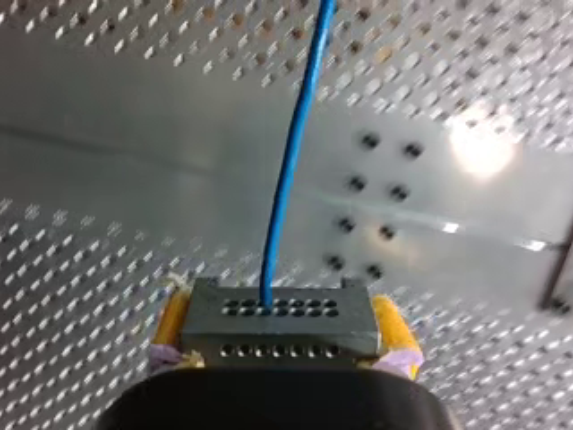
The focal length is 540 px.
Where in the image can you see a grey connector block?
[278, 321]

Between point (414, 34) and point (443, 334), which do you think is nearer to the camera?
point (414, 34)

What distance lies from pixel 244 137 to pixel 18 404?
0.288 m

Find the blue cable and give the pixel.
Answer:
[292, 162]

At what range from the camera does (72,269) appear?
40.2 centimetres

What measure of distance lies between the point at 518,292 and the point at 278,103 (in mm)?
225

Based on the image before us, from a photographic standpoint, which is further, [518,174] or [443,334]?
[443,334]

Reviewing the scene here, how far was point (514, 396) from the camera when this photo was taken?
42.9 centimetres

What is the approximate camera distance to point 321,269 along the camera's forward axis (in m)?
0.401

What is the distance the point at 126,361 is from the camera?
0.423 meters

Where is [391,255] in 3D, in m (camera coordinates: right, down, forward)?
(0.077, 0.030, 0.397)

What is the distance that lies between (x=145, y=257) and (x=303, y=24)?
19.8 centimetres

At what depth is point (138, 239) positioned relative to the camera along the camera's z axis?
0.395 meters

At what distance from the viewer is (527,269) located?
399mm

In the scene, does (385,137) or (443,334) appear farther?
(443,334)

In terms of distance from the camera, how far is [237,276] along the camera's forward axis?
403 millimetres

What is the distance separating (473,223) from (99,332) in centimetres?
29.5

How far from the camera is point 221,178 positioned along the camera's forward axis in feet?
1.252

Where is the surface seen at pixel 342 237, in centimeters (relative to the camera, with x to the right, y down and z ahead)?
(4.1, 1.6, 39.3)
